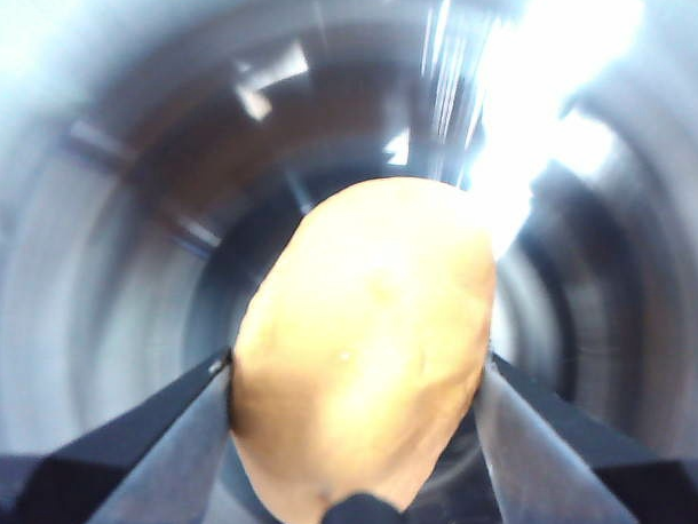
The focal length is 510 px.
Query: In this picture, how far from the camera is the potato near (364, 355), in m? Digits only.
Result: 0.101
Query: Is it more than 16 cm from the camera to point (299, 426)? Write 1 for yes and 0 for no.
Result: 0
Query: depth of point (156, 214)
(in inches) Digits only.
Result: 7.4
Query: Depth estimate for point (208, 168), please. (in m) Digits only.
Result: 0.191
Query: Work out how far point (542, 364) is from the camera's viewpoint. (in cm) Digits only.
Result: 21.3
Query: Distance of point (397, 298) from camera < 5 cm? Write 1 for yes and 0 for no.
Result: 0
